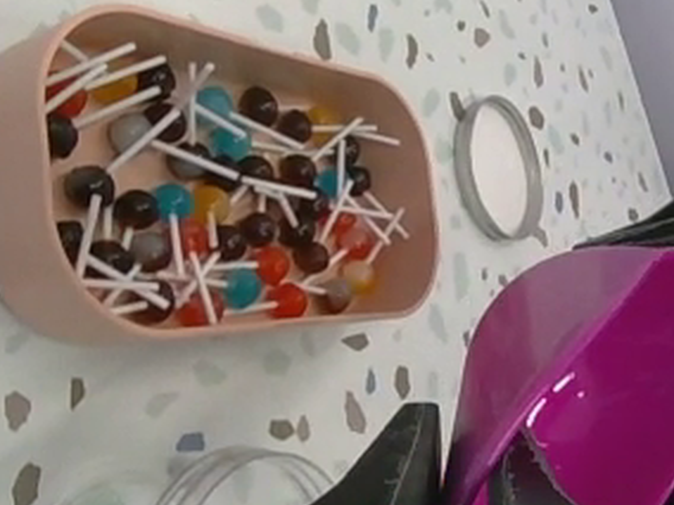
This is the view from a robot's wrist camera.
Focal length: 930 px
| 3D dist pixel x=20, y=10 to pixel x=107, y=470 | 0.150 m |
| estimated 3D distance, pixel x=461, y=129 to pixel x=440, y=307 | 0.105 m |
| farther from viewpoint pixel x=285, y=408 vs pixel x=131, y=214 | Pixel x=285, y=408 |
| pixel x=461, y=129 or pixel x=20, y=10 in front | Pixel x=20, y=10 |
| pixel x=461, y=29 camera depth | 0.538 m |
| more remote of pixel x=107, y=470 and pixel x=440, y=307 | Pixel x=440, y=307 |
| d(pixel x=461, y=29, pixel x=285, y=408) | 0.265 m |
